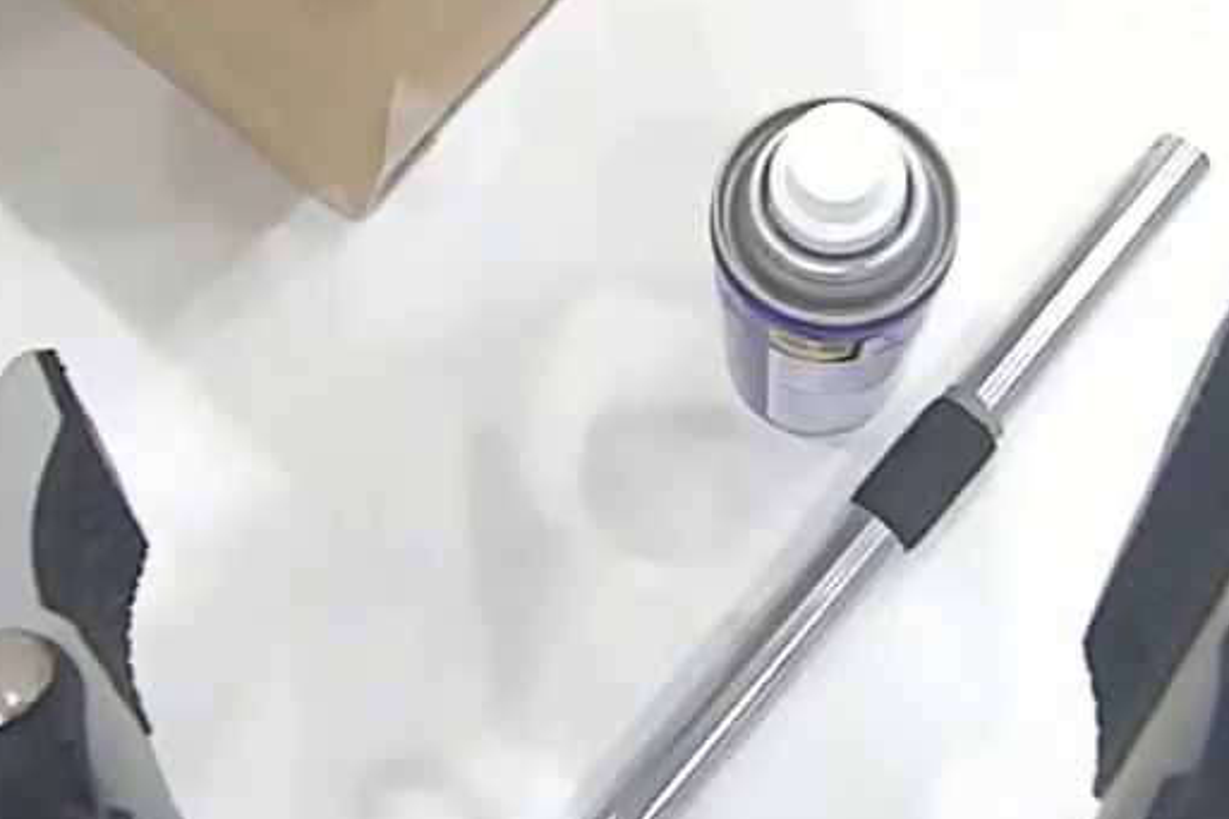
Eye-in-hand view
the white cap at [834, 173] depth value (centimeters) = 19.0
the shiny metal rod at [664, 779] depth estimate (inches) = 10.0
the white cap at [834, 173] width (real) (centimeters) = 2.5
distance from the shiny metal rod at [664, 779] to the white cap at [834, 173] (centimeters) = 14.5
